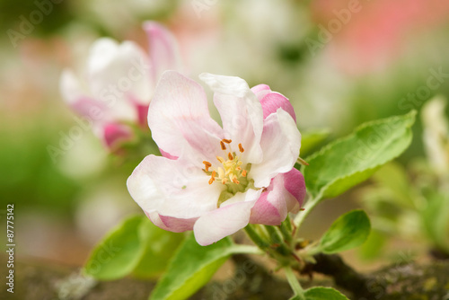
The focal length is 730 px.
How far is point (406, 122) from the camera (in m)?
0.167
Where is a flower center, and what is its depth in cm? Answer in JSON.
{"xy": [229, 172], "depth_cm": 15.6}
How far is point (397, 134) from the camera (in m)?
0.167
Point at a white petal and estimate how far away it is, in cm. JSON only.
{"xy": [172, 188], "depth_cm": 15.1}
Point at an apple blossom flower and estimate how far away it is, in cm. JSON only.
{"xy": [218, 157], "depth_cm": 15.9}
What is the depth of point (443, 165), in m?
0.277
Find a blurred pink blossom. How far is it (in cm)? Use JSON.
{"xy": [120, 83], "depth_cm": 21.6}
